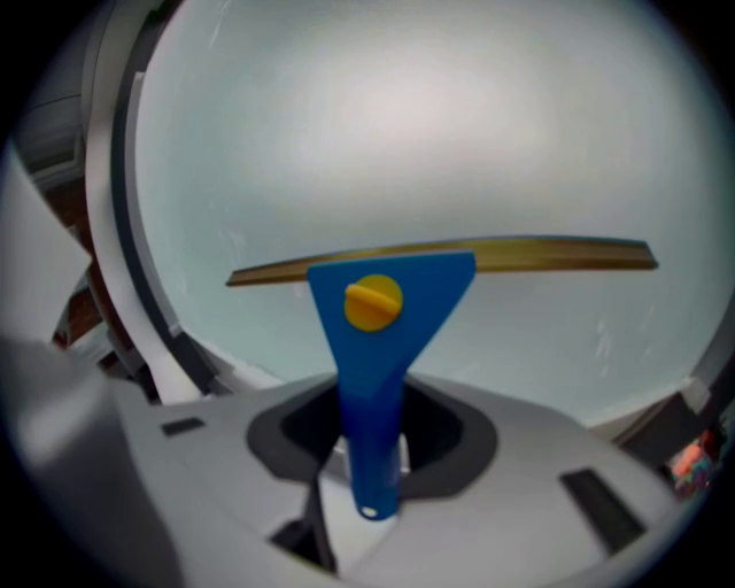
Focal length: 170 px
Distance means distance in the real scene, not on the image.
the point at (392, 351) / the point at (309, 394) distance - 4.5 cm.
the point at (433, 302) / the point at (450, 388) distance - 4.4 cm.
the point at (392, 351) z distance from camera - 8.1 cm.
distance the point at (269, 409) to the point at (524, 368) - 21.9 cm.
